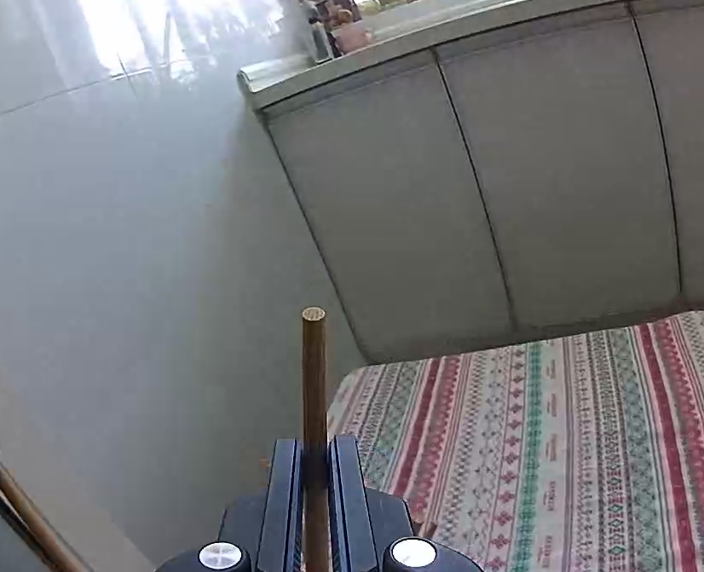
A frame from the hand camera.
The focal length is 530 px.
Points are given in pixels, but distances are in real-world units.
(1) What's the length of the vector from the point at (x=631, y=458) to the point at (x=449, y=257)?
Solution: Approximately 28.6 in.
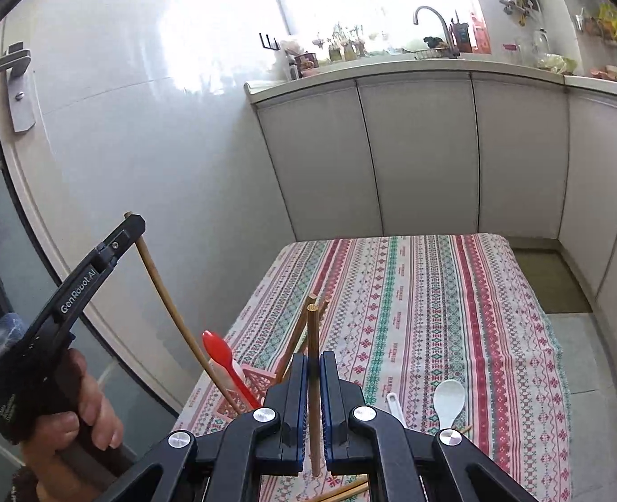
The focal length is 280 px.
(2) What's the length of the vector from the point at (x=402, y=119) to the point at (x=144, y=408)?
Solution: Approximately 43.3 in.
